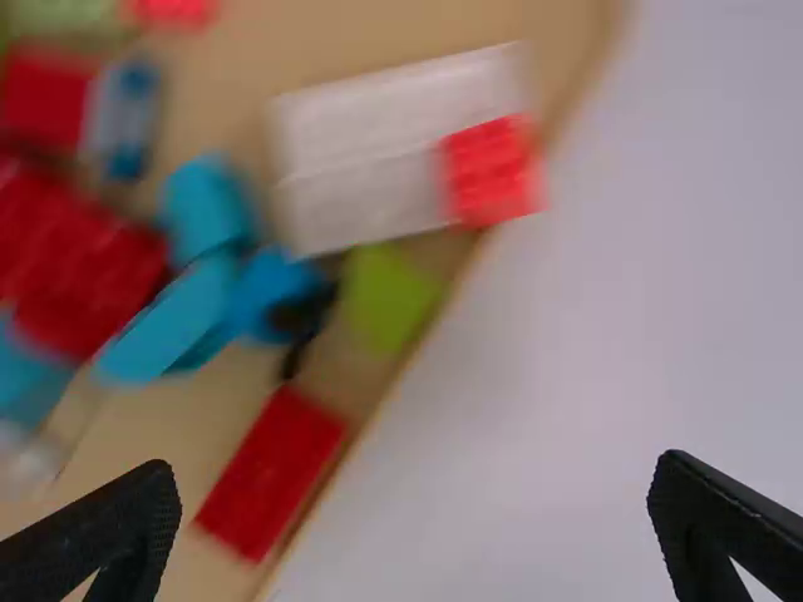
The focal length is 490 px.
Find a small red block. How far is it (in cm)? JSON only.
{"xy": [489, 172], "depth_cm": 17.7}
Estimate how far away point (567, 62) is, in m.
0.205
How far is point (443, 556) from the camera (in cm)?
20.9
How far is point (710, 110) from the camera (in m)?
0.205
